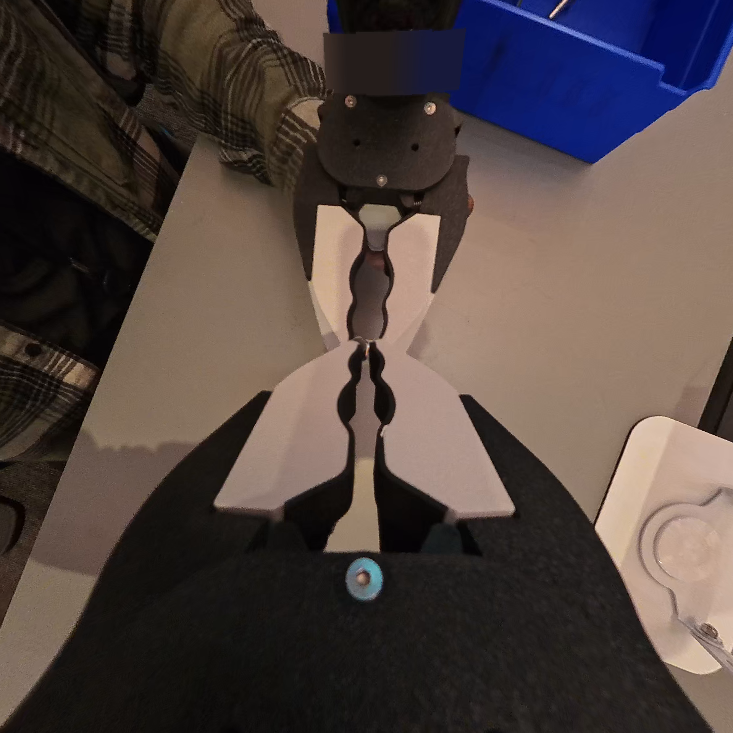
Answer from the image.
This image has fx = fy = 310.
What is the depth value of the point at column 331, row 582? 4.9 centimetres.
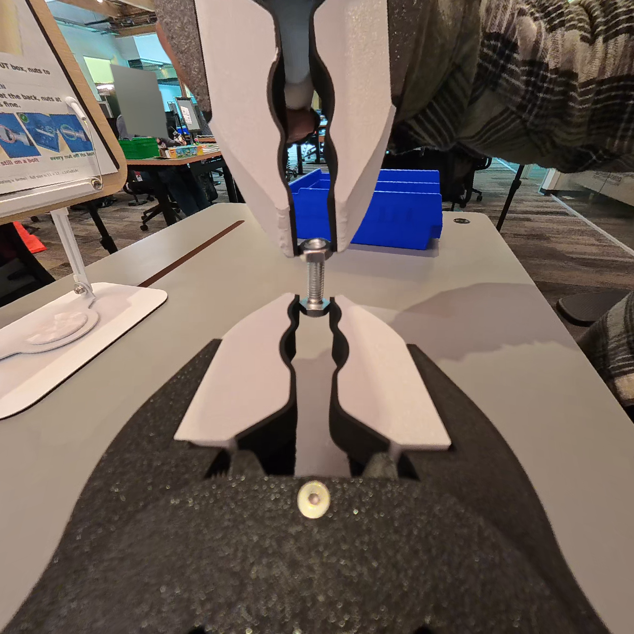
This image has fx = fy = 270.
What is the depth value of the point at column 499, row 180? 399.6 centimetres.
